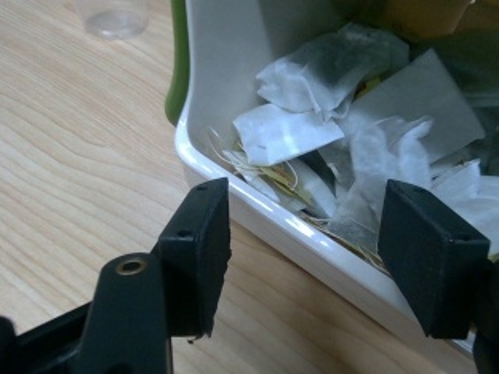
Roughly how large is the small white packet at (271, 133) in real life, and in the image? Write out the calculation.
Real size ≈ 3.2 cm
Edge pixels: (243, 145), (318, 116)
Apparent size = sqrt((318 - 243)^2 + (145 - 116)^2) = 80 px
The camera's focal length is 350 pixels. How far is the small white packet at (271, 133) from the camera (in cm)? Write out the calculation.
Distance = focal length * real size / apparent size = 350 * 3.2 / 80 = 14.0 cm
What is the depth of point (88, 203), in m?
0.18
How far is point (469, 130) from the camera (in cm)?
13.3
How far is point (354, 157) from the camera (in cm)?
12.4
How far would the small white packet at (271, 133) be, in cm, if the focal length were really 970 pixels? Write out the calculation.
Distance = focal length * real size / apparent size = 970 * 3.2 / 80 = 38.8 cm
